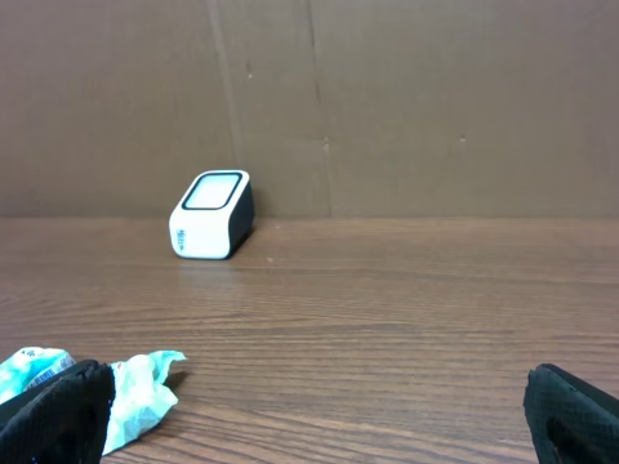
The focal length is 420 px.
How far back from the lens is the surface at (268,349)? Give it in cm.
Approximately 39.4 cm.
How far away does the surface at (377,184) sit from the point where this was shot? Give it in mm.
Approximately 621 mm.
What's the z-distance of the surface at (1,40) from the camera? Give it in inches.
Approximately 28.3 in.
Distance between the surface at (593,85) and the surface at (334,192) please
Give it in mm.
Approximately 363 mm.
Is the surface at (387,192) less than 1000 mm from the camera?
Yes.
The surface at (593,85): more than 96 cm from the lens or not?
No.
